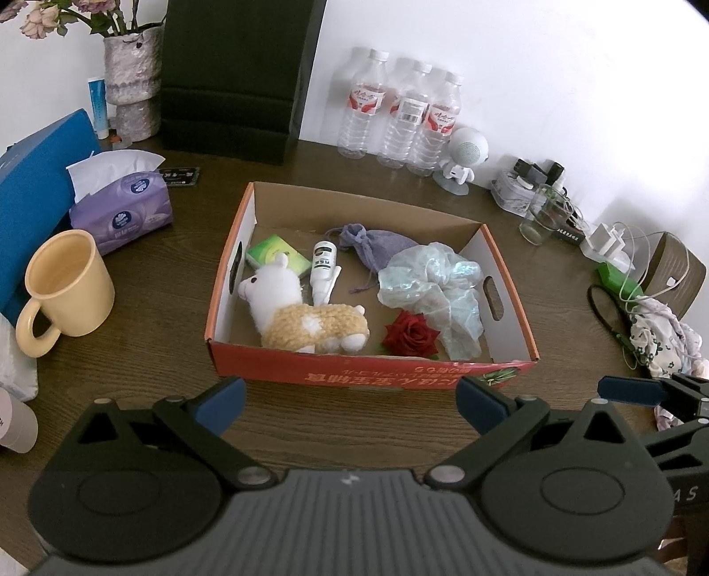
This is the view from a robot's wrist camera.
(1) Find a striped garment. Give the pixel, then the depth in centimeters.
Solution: Striped garment not visible
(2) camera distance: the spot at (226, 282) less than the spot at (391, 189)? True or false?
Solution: True
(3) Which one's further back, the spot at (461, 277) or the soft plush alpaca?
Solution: spot at (461, 277)
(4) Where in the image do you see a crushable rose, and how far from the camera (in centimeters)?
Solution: (410, 335), 34.8 centimetres
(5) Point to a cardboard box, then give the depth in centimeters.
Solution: (510, 284), 37.5 centimetres
